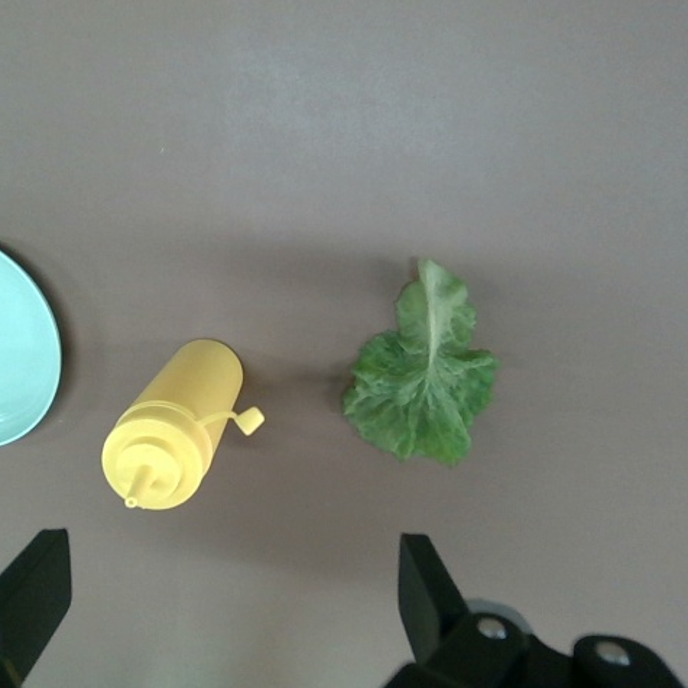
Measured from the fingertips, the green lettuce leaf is 317 mm away.
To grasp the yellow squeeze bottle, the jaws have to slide left.
